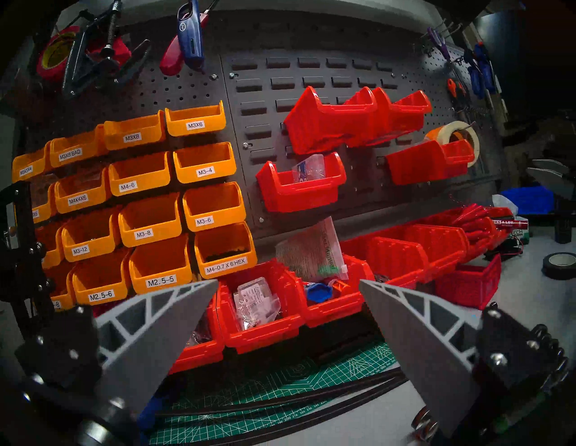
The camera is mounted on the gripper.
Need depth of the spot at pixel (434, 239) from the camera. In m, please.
Estimated at 0.398 metres.
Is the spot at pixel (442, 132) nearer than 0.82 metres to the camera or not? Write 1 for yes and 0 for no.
1
